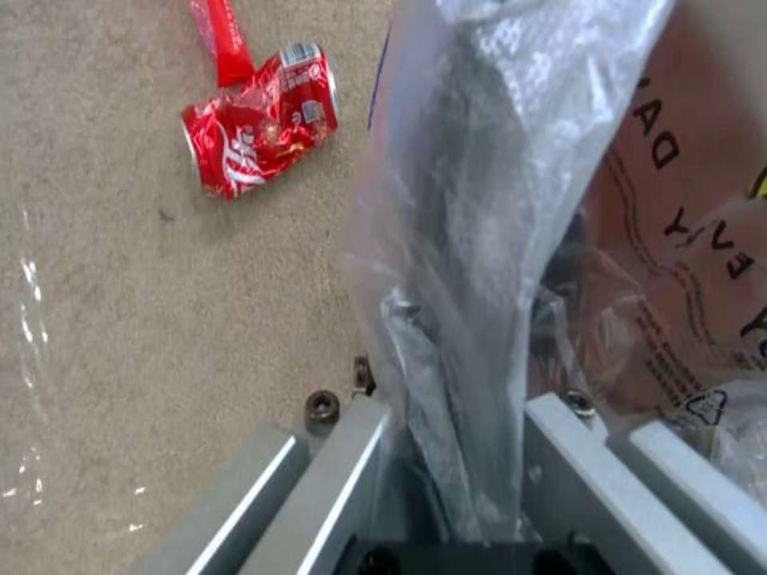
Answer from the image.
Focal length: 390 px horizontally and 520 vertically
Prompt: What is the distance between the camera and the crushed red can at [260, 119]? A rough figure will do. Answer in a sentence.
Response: From the lens, the crushed red can at [260, 119] is about 33 cm away.

